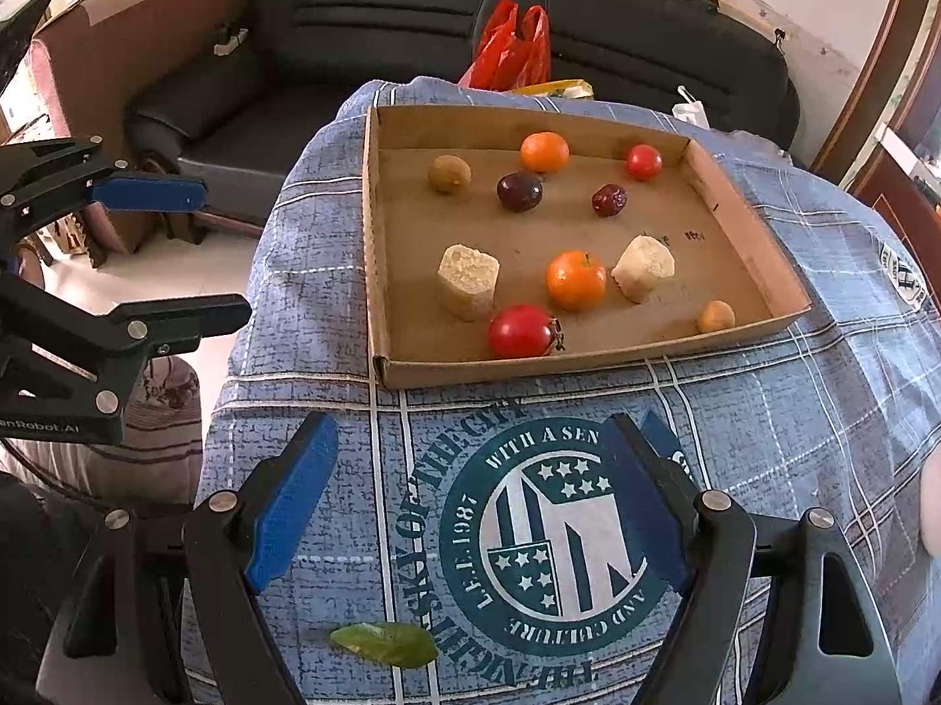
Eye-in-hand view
Q: Please report the distance between the lens and the red plastic bag.
A: Close to 35.3 inches.
Q: The wrinkled red date — depth?
A: That's 10.7 inches.
Q: will need to grip the dark plum, how wide is it
A: Approximately 1.2 inches.
Q: which one is more distant the dark plum or the round printed emblem
A: The dark plum is further away.
Q: What's the distance between the dark plum at pixel (519,192) and the wrinkled red date at pixel (609,201)?
A: Roughly 2.7 inches.
